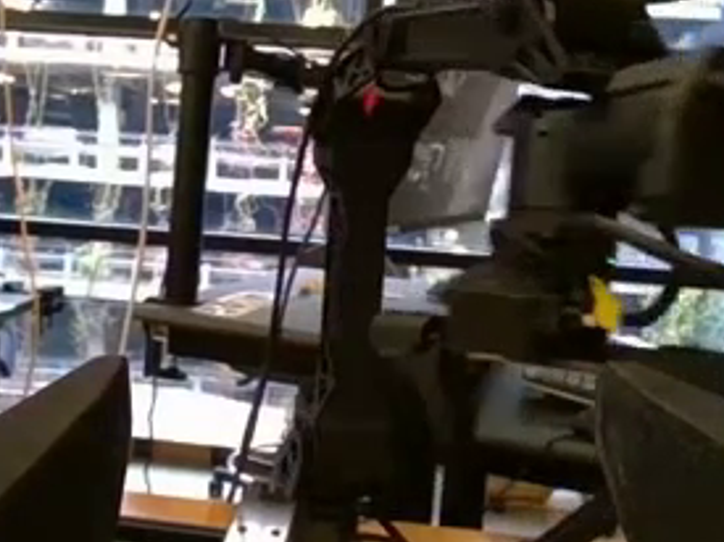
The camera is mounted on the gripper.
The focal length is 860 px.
Q1. Which object lies further away from the lens, pixel (122, 459) or pixel (572, 335)?
A1. pixel (572, 335)

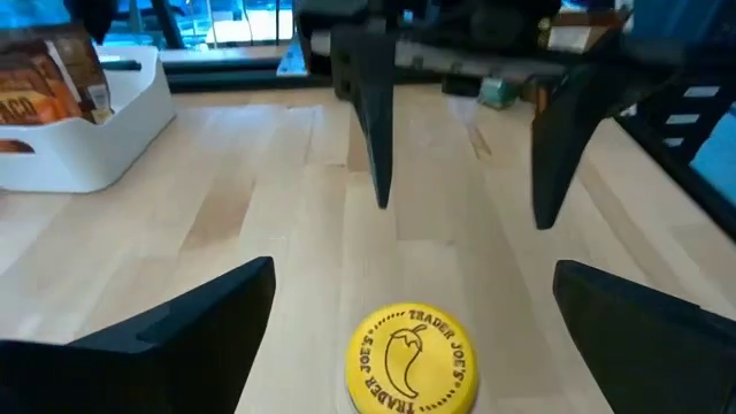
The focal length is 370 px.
Q2. Which object lies further away from the lens, pixel (335, 130) or pixel (412, 199)?
A2. pixel (335, 130)

